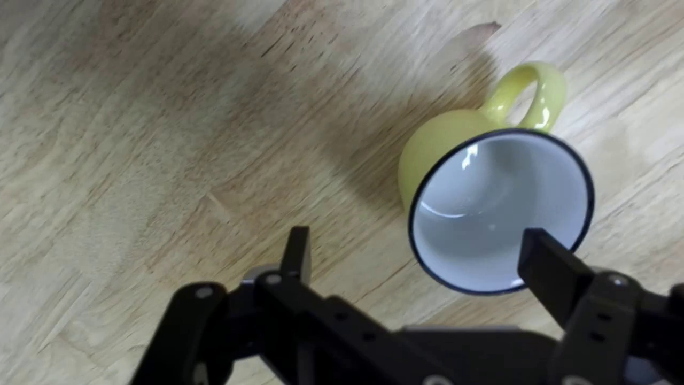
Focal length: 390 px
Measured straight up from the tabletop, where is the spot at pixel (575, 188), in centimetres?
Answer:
8.0 centimetres
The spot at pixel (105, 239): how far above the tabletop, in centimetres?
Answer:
0.0 centimetres
